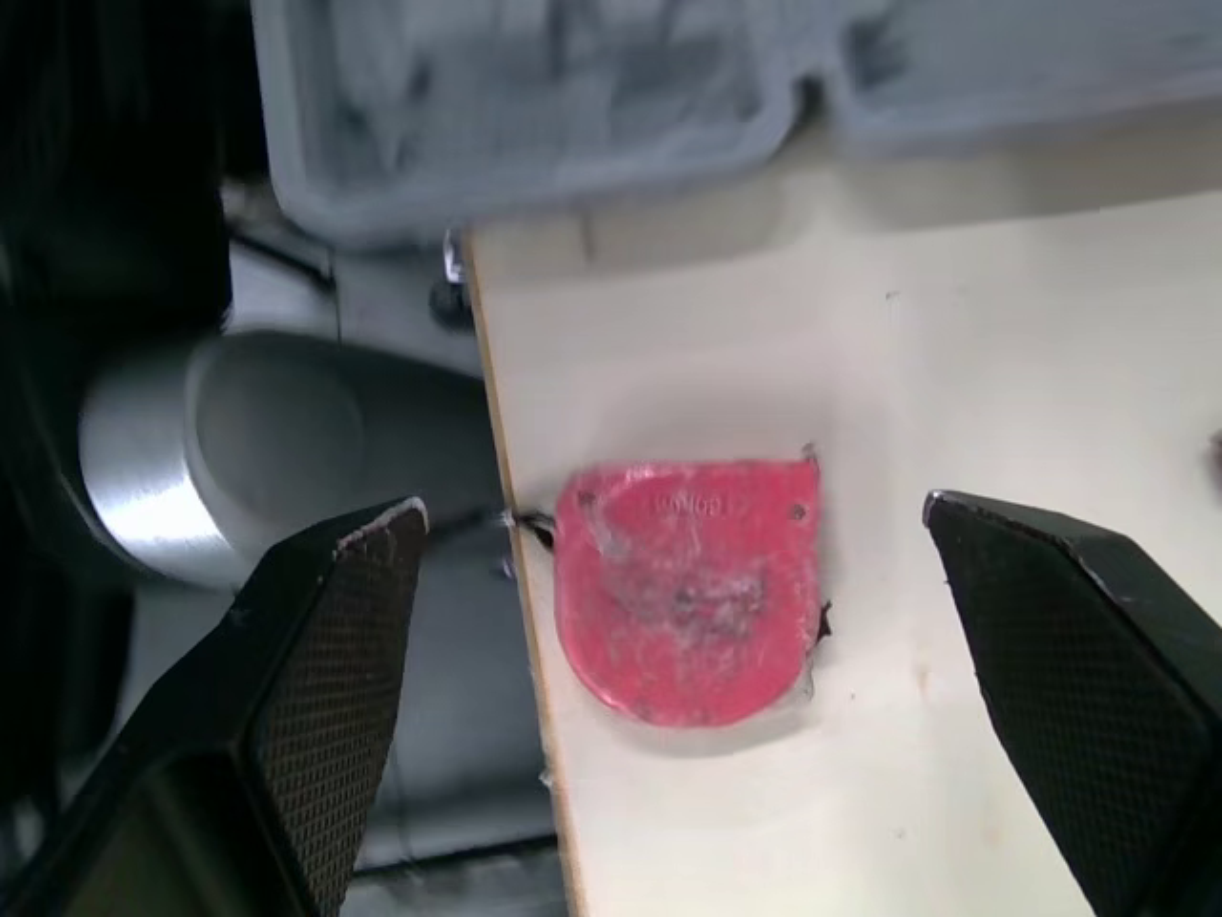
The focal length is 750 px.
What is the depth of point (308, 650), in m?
0.065
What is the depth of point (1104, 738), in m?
0.066
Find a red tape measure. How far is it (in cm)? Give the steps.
Position in the image: (686, 591)
Endpoints: (683, 463), (696, 726)
Size in the image = √((696 − 683)² + (726 − 463)²) = 263 px
Actual size ≈ 5.6 cm
Distance = focal length × actual size ÷ size in the image = 750 × 5.6 ÷ 263 = 16.0 cm
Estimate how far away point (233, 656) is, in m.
0.062
